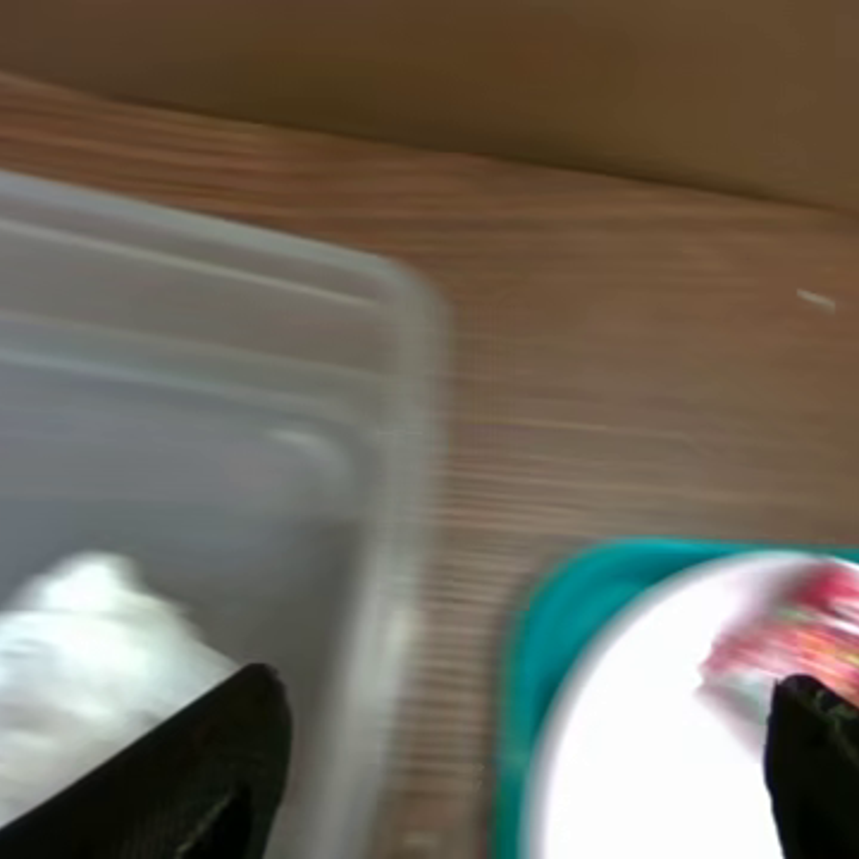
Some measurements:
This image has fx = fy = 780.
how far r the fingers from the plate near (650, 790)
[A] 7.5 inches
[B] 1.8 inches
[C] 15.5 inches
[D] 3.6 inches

A

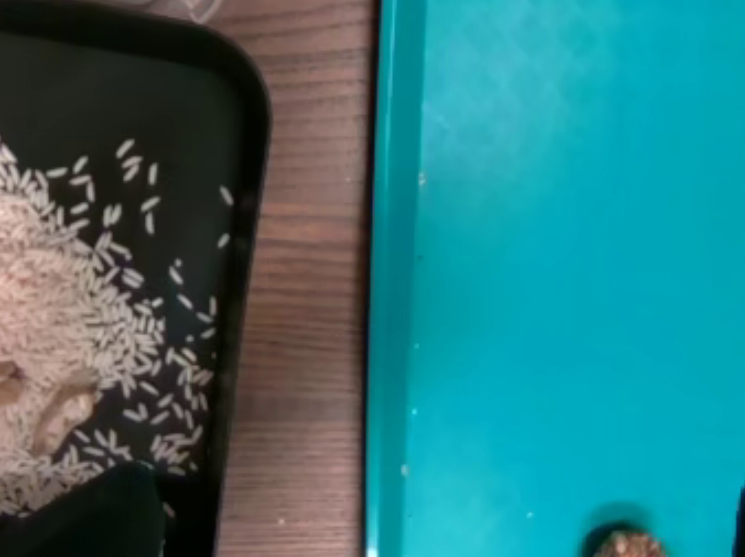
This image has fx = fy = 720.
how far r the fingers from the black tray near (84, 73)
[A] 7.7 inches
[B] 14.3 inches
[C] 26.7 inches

A

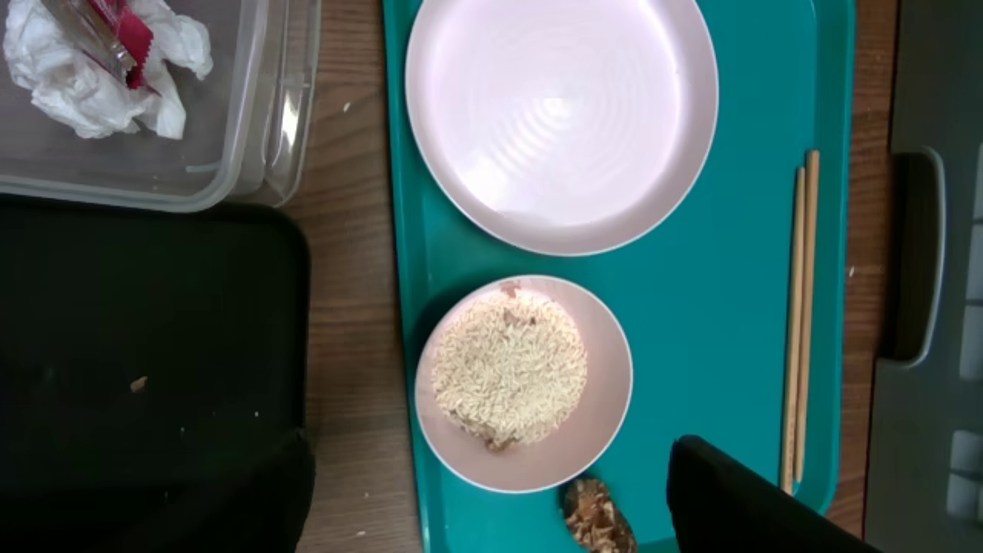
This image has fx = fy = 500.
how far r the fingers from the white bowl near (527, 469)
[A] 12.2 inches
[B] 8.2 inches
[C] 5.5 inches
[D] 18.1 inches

B

